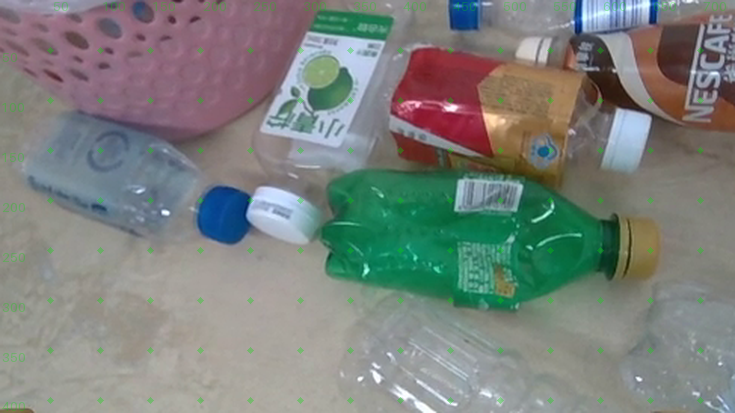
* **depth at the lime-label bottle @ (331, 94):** 34.0 centimetres.
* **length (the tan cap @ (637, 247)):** 2.7 centimetres.
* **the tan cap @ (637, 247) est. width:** 1.8 centimetres.
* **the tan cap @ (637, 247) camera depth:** 27.1 centimetres.
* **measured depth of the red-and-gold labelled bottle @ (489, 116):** 29.1 centimetres.
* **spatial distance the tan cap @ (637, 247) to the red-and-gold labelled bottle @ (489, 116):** 9.2 centimetres.
